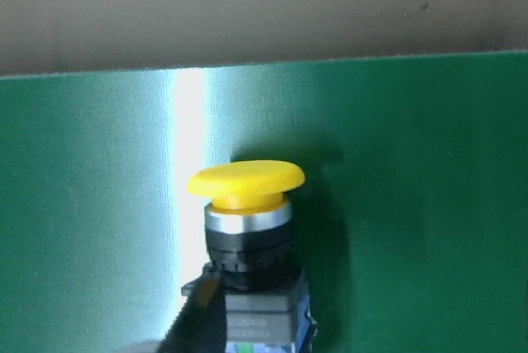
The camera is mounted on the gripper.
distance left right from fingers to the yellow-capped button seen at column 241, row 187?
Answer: 1.7 in to the left
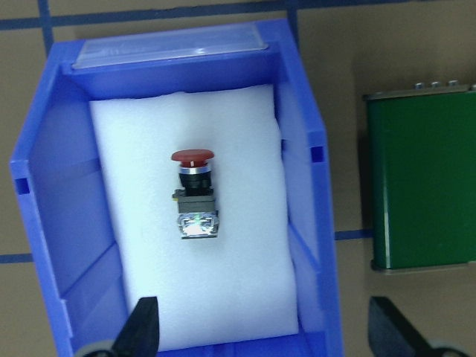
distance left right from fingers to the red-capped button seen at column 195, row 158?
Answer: 2.0 in to the left
